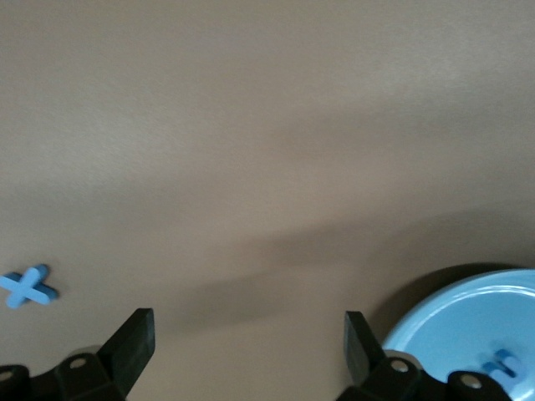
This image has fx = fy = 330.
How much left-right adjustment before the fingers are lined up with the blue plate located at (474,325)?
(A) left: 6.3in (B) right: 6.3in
(B)
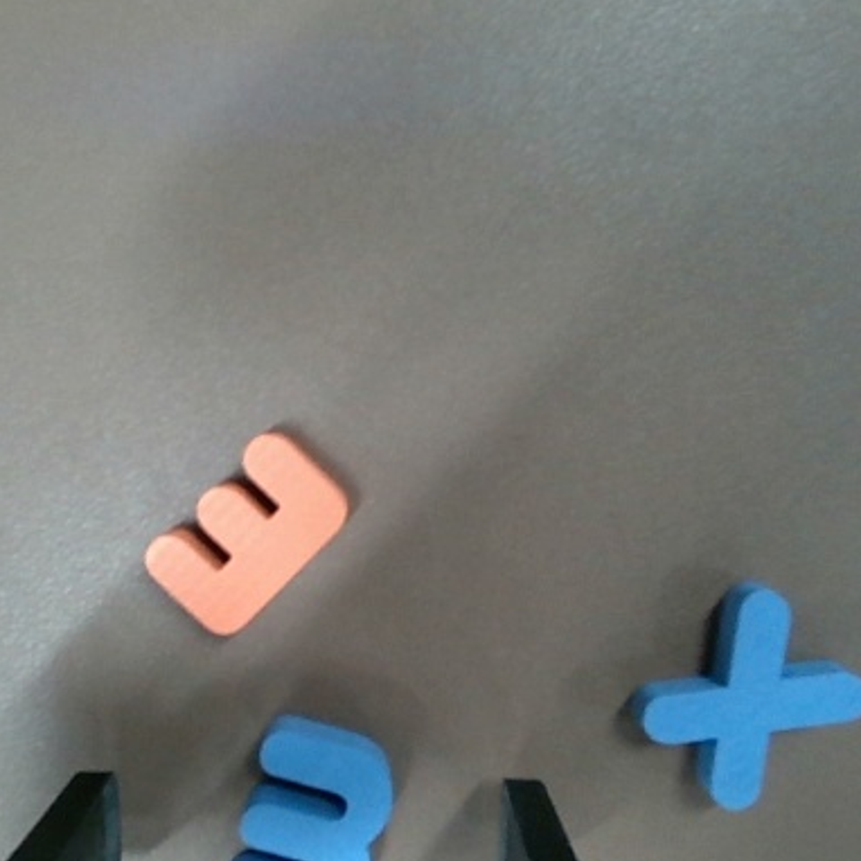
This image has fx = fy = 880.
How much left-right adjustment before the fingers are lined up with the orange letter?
Left: 0.2in.
